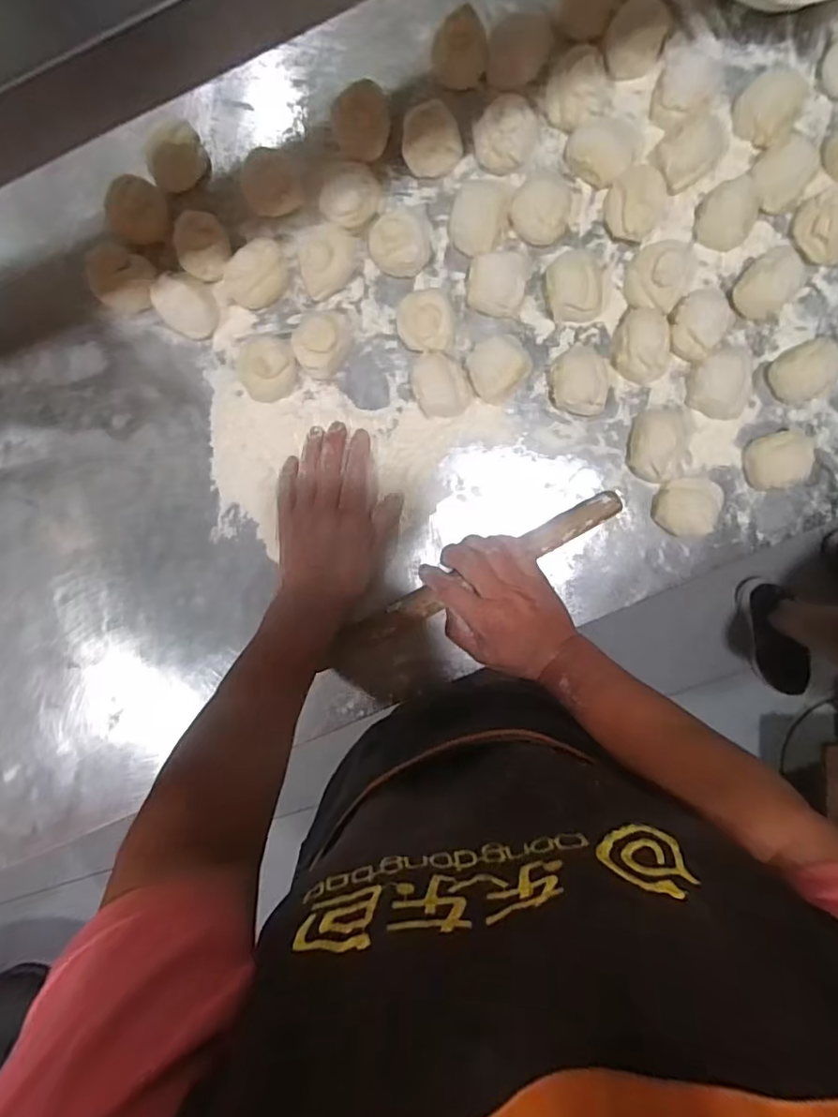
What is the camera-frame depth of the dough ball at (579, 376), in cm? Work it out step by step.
Edge pixels: (579, 344), (579, 416)
Real span across the line of sight ≈ 6.5 cm
Span in pixels = 416 - 344 = 72 px
Focal length ≈ 580 px
Distance from the camera = focal length · real span / span in pixels = 580 · 6.5 / 72 = 52.4 cm
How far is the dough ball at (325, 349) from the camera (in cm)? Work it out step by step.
Edge pixels: (321, 311), (321, 379)
Real span across the line of sight ≈ 6.1 cm
Span in pixels = 379 - 311 = 68 px
Distance from the camera = focal length · real span / span in pixels = 580 · 6.1 / 68 = 52.0 cm
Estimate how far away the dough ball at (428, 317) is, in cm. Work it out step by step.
Edge pixels: (424, 290), (424, 353)
Real span across the line of sight ≈ 5.6 cm
Span in pixels = 353 - 290 = 63 px
Distance from the camera = focal length · real span / span in pixels = 580 · 5.6 / 63 = 51.6 cm
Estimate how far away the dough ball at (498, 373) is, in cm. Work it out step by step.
Edge pixels: (472, 389), (525, 349)
Real span across the line of sight ≈ 5.9 cm
Span in pixels = √((525 - 472)² + (389 - 349)²) = 66 px
Distance from the camera = focal length · real span / span in pixels = 580 · 5.9 / 66 = 51.8 cm
